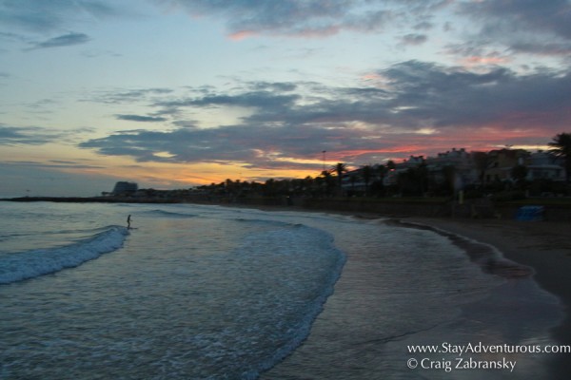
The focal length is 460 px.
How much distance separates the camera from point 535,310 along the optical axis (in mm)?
7184

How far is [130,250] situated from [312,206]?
62.2 m

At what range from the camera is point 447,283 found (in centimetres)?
996

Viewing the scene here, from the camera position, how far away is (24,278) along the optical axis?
36.5 ft

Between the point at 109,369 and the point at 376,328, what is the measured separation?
352 cm

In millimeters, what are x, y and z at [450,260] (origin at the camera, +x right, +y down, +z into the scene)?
(4938, 2120, 13852)

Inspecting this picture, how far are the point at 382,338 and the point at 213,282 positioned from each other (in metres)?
5.29

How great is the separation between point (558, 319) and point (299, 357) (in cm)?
382

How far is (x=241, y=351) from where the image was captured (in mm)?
5770

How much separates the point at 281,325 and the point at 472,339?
267cm

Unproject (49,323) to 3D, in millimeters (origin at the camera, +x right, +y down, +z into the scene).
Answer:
(-3618, 2046, 7086)

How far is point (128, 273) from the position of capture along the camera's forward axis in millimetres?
11922

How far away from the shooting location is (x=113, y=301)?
858 cm

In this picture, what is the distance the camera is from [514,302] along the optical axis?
780cm

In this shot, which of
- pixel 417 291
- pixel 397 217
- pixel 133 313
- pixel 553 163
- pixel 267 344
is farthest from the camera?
pixel 553 163

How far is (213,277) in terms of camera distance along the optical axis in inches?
436

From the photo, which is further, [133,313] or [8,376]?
[133,313]

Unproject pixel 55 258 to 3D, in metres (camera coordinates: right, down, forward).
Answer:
(-6.89, 2.07, 13.88)

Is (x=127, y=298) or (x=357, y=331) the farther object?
(x=127, y=298)

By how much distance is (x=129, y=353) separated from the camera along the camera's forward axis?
5680 mm

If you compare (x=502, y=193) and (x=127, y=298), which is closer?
(x=127, y=298)

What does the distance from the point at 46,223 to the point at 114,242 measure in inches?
678

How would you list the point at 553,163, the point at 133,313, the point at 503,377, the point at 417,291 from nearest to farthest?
the point at 503,377 → the point at 133,313 → the point at 417,291 → the point at 553,163
